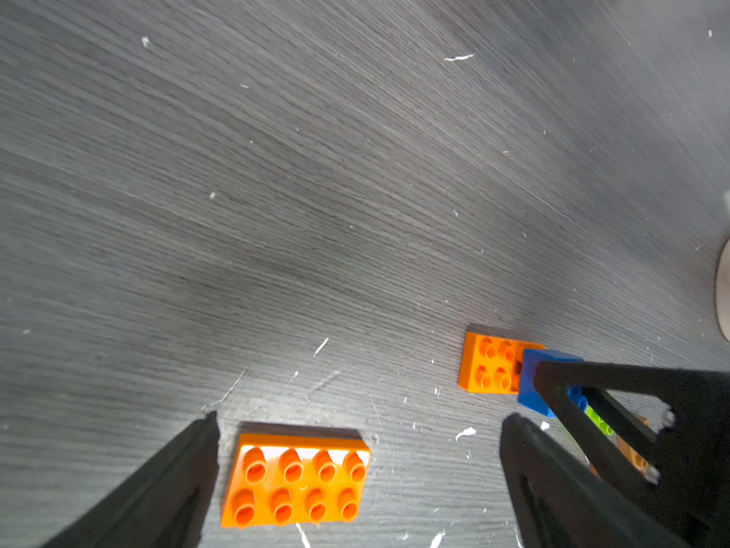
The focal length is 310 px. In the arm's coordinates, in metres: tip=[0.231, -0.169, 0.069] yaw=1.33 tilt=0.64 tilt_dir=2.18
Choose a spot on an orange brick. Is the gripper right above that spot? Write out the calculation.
Orange brick: at (296, 481)
Going straight down, the gripper lands at: (300, 379)
Error right in the picture ≈ -0.005 m
Error up in the picture ≈ -0.037 m
Picture right, in the arm's axes = (cos(yaw), sin(yaw)) = (cos(1.33), sin(1.33)) = (0.238, 0.971)
Picture up, in the arm's axes = (-sin(yaw), cos(yaw)) = (-0.971, 0.238)
Move = error right · picture right + error up · picture up = -0.005 · (0.238, 0.971) + (-0.037) · (-0.971, 0.238) = (0.035, -0.014) m
New position = tip + move = (0.231, -0.169) + (0.035, -0.014) = (0.266, -0.183) m
Distance to move = √(0.035² + (-0.014)²) = 0.038 m
Lined up (within 0.02 m)? 0.038 ≥ 0.02, so no
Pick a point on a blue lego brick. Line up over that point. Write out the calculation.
Blue lego brick: at (527, 396)
Going straight down, the gripper lands at: (300, 379)
Error right in the picture ≈ 0.129 m
Error up in the picture ≈ -0.023 m
Picture right, in the arm's axes = (cos(yaw), sin(yaw)) = (cos(1.33), sin(1.33)) = (0.238, 0.971)
Picture up, in the arm's axes = (-sin(yaw), cos(yaw)) = (-0.971, 0.238)
Move = error right · picture right + error up · picture up = 0.129 · (0.238, 0.971) + (-0.023) · (-0.971, 0.238) = (0.053, 0.120) m
New position = tip + move = (0.231, -0.169) + (0.053, 0.120) = (0.284, -0.049) m
Distance to move = √(0.053² + 0.120²) = 0.131 m
Lined up already (within 0.02 m)? 0.131 ≥ 0.02, so no
